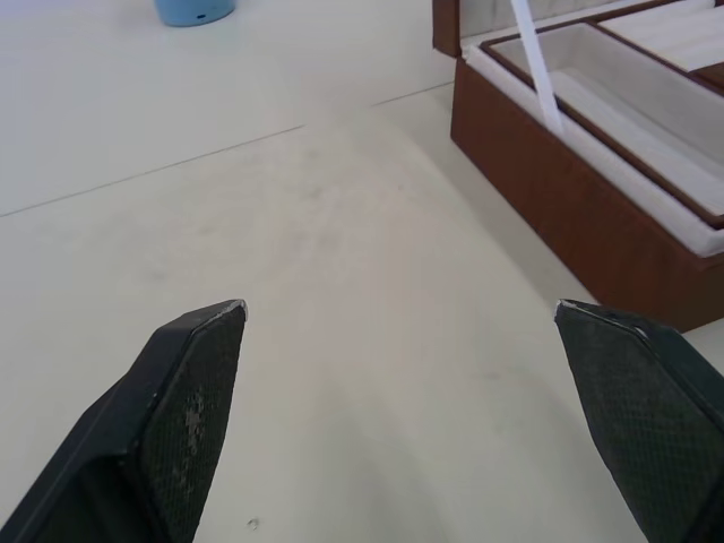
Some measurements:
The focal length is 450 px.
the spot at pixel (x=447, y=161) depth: 26.6 centimeters
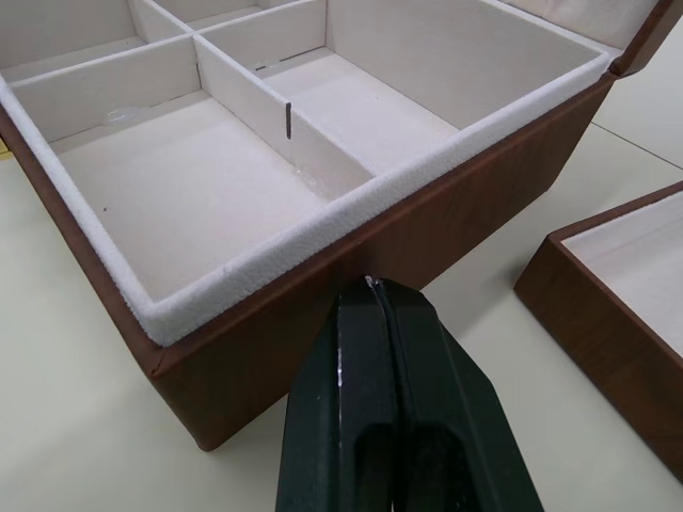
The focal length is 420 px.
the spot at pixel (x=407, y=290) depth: 8.3 centimeters
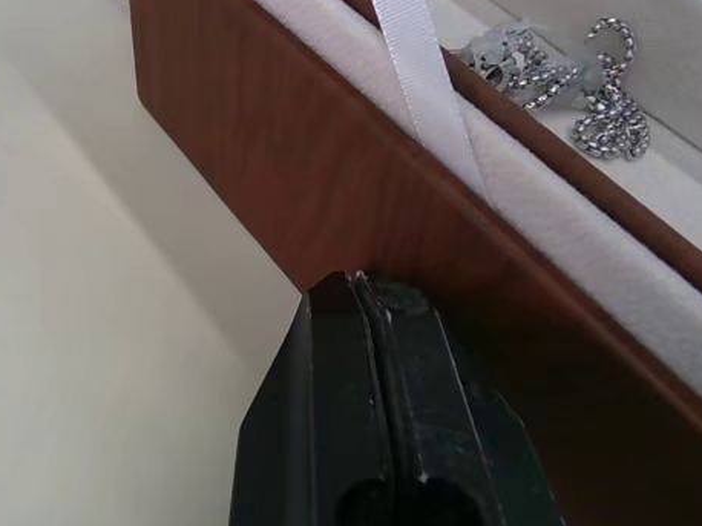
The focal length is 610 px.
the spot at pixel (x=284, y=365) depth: 6.7 centimeters
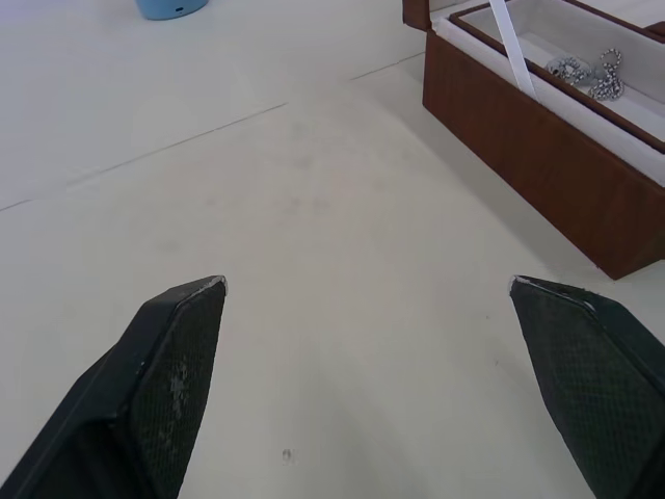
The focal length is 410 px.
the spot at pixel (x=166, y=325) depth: 6.8 centimeters
